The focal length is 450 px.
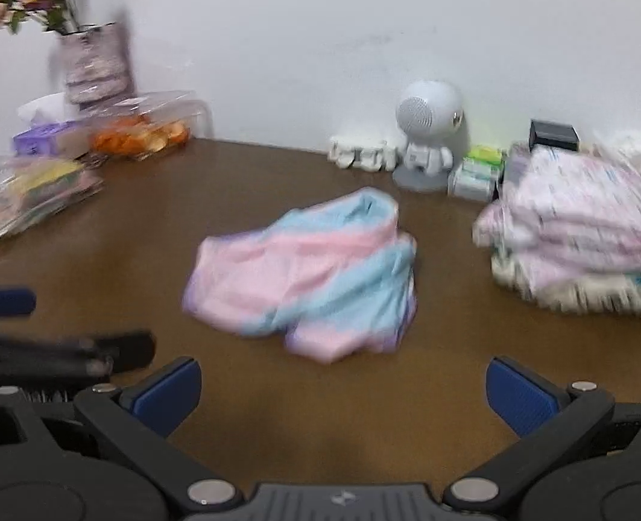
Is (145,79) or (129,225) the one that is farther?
(145,79)

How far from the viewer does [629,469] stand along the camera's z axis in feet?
0.168

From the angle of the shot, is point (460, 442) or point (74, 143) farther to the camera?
point (74, 143)

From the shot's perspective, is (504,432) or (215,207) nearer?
(504,432)

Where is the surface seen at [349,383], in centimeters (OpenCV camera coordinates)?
(1.9, 8.3, 29.5)

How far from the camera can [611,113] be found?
426 mm

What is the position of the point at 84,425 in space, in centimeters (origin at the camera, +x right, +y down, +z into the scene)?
(-4.7, 3.2, 7.6)

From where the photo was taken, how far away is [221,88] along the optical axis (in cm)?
72.2

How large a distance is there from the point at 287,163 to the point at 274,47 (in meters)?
0.186

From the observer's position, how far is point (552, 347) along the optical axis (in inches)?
11.85

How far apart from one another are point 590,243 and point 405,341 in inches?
6.21

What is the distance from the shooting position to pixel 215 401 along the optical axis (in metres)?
0.288

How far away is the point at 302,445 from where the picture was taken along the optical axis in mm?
256

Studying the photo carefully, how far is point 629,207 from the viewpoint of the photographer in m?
0.295

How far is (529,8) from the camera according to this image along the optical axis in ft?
1.373

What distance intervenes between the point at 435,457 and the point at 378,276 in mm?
145

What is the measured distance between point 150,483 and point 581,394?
3.33 inches

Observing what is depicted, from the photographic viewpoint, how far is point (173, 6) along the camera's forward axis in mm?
684

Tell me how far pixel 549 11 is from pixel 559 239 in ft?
0.985

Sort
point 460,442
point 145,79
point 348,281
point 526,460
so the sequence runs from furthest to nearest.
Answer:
point 145,79 > point 348,281 > point 460,442 > point 526,460

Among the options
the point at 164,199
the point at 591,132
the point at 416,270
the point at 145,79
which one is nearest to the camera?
the point at 416,270

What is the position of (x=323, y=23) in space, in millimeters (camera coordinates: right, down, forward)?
(0, -331, 568)

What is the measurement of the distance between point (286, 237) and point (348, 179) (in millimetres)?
213
